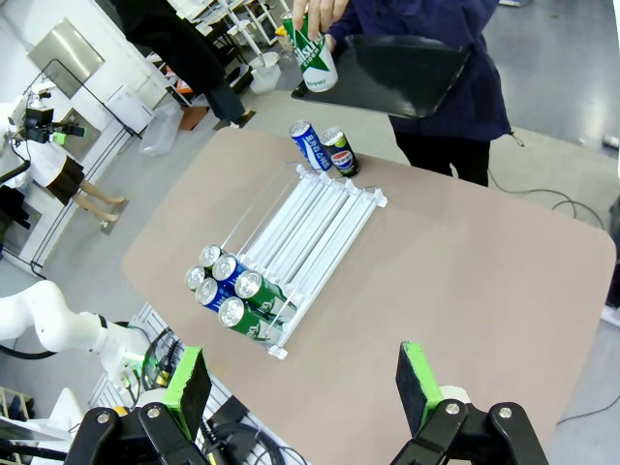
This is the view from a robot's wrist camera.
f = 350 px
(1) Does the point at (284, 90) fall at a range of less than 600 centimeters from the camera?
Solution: yes
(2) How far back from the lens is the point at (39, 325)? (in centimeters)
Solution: 65.3
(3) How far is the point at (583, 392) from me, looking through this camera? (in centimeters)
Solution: 97.5
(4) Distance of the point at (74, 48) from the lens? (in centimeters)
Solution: 290.4
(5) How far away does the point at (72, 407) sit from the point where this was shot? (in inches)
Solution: 37.2
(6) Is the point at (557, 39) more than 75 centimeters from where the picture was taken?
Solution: yes
